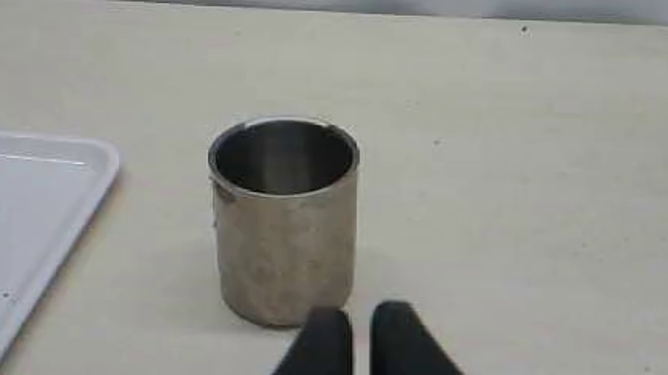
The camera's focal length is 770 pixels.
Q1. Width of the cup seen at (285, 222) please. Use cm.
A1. 6.8 centimetres

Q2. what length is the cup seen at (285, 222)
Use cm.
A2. 10.3 centimetres

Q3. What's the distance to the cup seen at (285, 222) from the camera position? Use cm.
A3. 33.8 centimetres

